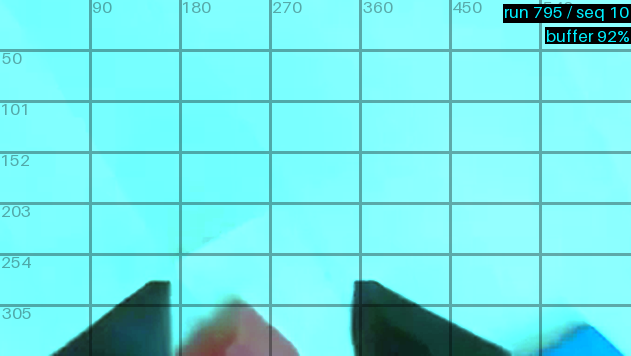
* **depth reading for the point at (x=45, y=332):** 8.6 inches
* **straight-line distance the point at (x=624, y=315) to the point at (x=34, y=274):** 8.3 inches
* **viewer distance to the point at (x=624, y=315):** 8.9 inches
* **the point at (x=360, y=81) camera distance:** 8.1 inches
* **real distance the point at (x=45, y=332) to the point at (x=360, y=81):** 5.9 inches
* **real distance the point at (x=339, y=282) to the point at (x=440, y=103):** 2.7 inches
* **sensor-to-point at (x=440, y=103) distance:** 8.2 inches
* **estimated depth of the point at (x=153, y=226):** 8.3 inches
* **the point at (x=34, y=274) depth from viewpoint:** 8.4 inches
